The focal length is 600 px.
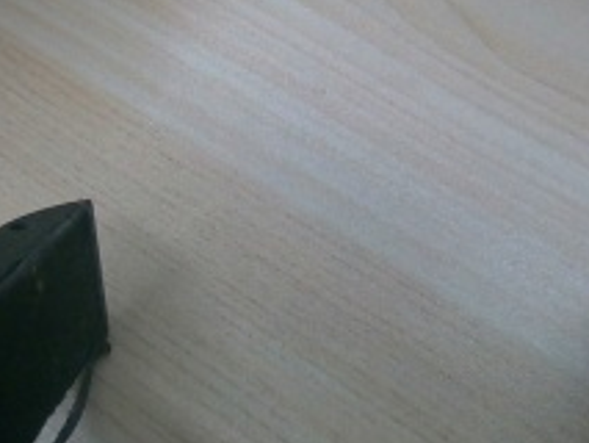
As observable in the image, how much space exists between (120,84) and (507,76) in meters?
0.095

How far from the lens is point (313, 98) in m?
0.142

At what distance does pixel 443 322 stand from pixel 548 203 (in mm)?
35

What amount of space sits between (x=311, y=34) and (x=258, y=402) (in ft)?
0.291

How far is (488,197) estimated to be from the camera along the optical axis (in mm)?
128

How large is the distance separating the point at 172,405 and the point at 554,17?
12.7cm

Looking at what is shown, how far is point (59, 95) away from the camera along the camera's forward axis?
14.9 centimetres

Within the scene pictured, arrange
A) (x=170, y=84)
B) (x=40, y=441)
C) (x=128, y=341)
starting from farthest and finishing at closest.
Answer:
(x=170, y=84), (x=128, y=341), (x=40, y=441)

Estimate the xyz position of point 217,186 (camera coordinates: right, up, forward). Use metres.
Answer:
(-0.017, 0.008, 0.135)

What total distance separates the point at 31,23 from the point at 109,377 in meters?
0.098

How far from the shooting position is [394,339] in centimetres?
11.8

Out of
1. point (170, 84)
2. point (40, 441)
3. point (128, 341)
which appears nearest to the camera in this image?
point (40, 441)

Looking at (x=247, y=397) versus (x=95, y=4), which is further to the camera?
(x=95, y=4)

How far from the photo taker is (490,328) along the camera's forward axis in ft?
0.384

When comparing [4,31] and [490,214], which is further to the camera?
[4,31]

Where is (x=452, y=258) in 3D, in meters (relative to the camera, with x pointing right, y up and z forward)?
(0.033, -0.008, 0.123)

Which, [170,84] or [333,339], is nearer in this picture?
[333,339]

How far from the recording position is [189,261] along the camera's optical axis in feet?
0.423

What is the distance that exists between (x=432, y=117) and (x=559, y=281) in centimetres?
4.6

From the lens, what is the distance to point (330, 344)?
11.9 cm

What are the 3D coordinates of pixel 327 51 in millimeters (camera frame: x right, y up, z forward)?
(8, 42, 147)

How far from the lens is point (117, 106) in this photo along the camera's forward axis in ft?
0.480

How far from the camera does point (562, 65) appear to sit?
0.458ft
